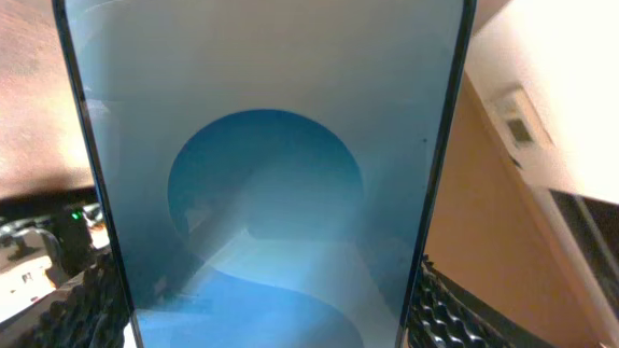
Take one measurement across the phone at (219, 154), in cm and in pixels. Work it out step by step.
Physical size ≈ 7.7 cm
Edges: (89, 154), (444, 154)
Size in pixels = 444 - 89 = 355 px
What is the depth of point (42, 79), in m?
0.213
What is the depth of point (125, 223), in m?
0.082
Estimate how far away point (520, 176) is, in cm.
84.1
